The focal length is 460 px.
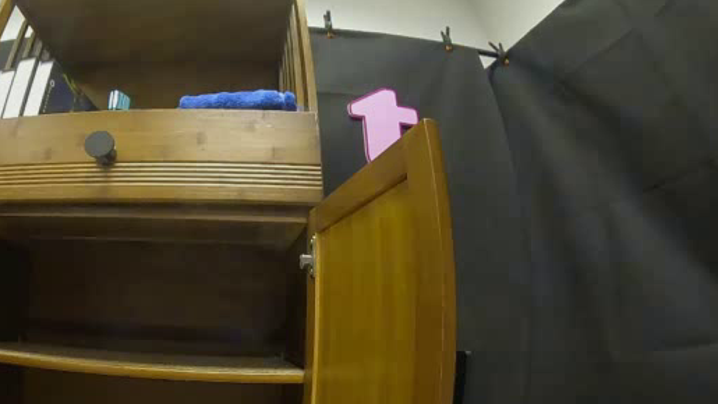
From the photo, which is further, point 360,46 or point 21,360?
point 360,46

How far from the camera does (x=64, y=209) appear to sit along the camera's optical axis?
1.650ft

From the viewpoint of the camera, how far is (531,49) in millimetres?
1330

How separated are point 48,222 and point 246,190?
304mm

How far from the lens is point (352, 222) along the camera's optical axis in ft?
1.534

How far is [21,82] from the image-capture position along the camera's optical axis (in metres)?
0.608

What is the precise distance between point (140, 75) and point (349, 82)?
583mm

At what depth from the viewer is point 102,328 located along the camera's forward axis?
2.545 ft

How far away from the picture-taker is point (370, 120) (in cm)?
124.0

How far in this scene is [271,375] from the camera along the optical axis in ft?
1.761

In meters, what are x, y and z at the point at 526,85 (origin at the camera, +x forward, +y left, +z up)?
(1.364, -0.577, 0.432)

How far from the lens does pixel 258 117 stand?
0.621m

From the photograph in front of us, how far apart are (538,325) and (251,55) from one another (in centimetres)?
109.5

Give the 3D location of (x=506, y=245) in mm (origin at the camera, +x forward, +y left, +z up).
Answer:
(1215, -425, -122)

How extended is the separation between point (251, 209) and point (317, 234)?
95mm

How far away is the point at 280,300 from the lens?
35.69 inches

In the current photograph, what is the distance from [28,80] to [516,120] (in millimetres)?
1317

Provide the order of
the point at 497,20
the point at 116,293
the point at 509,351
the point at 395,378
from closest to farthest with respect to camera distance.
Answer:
the point at 395,378, the point at 116,293, the point at 509,351, the point at 497,20

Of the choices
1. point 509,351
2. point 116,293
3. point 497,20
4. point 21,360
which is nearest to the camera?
point 21,360

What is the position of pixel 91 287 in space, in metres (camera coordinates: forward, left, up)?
(0.797, 0.555, -0.200)

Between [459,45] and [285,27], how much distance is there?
73.8 centimetres

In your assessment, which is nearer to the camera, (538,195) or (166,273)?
(166,273)

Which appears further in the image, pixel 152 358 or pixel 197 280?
pixel 197 280
